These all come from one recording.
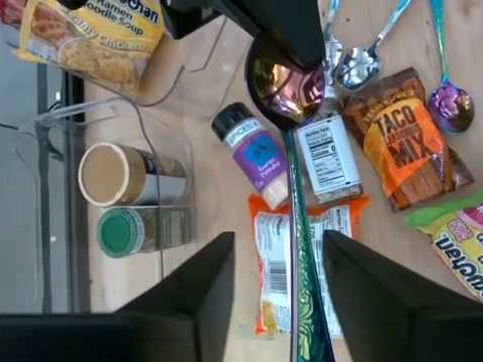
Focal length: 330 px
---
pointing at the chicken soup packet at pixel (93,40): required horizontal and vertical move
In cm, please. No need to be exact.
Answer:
You'd go 18 cm to the left and 8 cm up.
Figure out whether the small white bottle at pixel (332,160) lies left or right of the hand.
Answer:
The answer is right.
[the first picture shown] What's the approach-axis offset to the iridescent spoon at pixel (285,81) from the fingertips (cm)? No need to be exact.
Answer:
I'd say 5 cm.
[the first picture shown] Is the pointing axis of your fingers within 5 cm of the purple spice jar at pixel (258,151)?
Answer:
yes
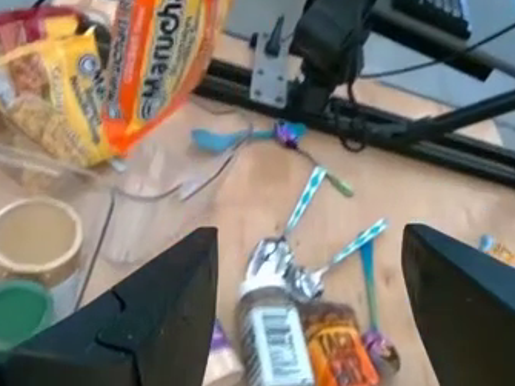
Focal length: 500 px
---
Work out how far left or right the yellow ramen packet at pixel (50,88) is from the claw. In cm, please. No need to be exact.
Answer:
Just about 20 cm to the left.
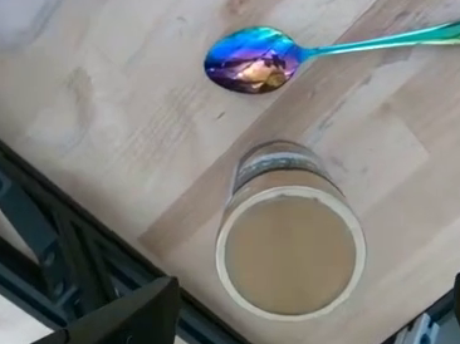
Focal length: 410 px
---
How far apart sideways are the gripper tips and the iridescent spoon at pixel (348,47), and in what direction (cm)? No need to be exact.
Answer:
3 cm to the right, approximately.
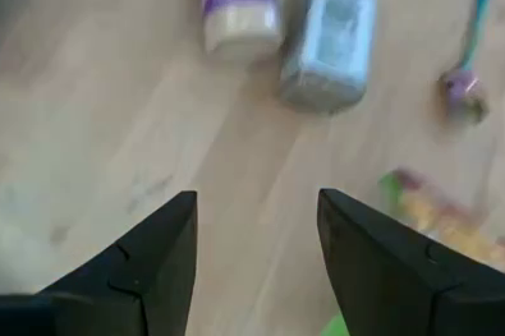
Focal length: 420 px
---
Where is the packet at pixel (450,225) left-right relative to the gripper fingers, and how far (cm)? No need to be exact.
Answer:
That's 12 cm to the right.
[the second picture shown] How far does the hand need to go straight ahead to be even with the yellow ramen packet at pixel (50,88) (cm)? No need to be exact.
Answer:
35 cm forward.
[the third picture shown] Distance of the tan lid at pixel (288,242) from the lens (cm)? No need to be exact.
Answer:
Around 15 cm.
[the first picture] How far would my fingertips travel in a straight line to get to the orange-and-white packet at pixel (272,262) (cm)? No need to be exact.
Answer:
Approximately 21 cm.
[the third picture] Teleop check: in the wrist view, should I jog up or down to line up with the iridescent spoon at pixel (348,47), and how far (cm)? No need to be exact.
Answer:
A correction of 7 cm up.
